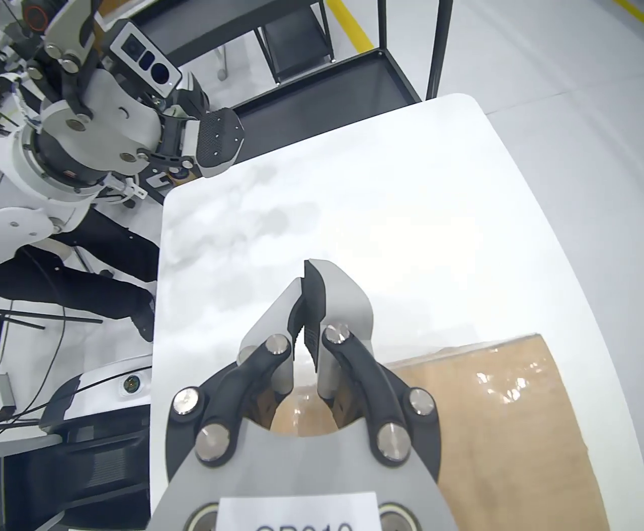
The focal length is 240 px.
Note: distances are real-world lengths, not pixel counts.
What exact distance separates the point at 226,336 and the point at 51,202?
0.248m

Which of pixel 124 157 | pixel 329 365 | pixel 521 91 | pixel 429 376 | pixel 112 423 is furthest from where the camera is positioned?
pixel 521 91

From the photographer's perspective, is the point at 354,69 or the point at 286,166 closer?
the point at 286,166

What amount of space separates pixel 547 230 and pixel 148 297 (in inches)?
50.46

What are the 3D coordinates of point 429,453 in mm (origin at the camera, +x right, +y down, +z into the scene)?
(31, 47, 61)

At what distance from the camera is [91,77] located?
5.62 inches

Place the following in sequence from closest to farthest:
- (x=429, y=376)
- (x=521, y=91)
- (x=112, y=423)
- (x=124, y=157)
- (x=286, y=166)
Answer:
(x=429, y=376)
(x=124, y=157)
(x=286, y=166)
(x=112, y=423)
(x=521, y=91)

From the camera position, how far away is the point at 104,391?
27.21 inches

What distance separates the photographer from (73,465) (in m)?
0.590

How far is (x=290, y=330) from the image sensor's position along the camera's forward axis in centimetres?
9.5

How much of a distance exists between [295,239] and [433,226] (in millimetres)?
203

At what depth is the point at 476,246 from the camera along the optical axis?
0.996 feet

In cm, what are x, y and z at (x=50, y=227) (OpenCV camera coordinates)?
(-26.6, -4.6, 24.0)

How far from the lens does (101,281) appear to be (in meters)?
0.895

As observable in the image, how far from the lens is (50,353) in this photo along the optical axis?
1.237m

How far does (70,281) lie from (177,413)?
1.032 meters

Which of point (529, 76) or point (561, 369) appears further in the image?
point (529, 76)

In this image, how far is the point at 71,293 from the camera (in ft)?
2.577

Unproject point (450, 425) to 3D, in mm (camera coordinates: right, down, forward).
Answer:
(71, 77, 117)

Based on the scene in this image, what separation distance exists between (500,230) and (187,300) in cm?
46.8

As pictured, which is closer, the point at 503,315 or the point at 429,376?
the point at 429,376

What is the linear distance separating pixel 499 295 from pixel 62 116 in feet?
1.419

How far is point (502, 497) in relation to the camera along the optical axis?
0.103 m
